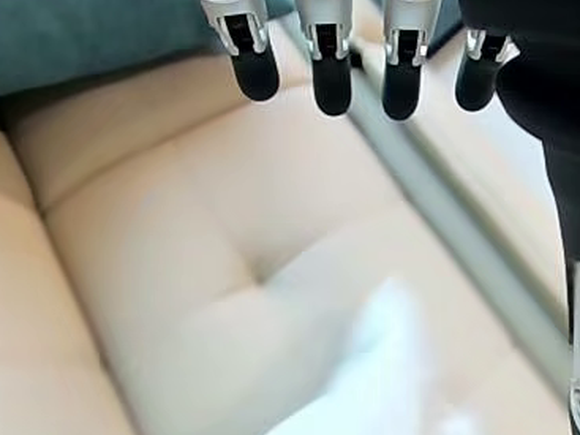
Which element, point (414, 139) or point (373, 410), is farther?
point (414, 139)

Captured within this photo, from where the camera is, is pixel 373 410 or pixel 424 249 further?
pixel 424 249

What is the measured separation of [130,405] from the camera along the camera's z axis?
46.6 centimetres

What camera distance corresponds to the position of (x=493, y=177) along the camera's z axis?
1.660 ft

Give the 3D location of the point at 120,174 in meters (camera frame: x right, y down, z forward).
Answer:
(-0.173, -0.045, 0.547)

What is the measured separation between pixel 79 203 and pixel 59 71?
13.0cm

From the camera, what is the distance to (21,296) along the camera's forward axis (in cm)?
48.3

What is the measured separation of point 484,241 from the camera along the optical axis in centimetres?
49.3

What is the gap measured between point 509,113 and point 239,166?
19.50 inches

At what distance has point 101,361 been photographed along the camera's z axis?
48.7 centimetres

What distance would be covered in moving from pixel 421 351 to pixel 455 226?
0.191 m

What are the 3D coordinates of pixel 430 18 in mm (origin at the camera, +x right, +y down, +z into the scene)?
(45, -64, 151)

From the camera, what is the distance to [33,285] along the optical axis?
0.502 m

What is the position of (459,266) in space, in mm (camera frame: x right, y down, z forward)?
(179, 52, 505)

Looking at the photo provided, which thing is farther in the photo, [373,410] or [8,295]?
[8,295]

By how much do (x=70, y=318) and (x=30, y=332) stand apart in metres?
0.041

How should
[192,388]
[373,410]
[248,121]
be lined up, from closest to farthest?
[373,410], [192,388], [248,121]

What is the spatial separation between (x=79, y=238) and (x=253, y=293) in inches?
7.26

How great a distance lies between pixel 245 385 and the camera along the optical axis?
0.457 m

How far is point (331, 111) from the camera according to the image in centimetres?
19.9

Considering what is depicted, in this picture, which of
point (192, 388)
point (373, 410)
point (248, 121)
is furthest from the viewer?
point (248, 121)

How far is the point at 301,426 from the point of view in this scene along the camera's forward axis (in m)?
0.302

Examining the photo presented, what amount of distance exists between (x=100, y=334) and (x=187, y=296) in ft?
0.273
